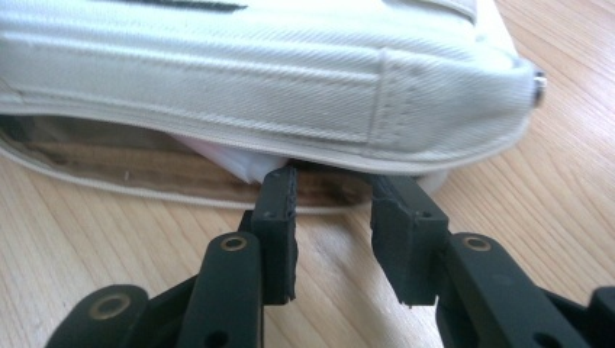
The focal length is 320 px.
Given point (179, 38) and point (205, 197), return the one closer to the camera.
point (179, 38)
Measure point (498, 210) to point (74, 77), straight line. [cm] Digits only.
15.5
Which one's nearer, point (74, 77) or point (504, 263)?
point (504, 263)
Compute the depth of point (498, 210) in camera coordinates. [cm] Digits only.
12.7
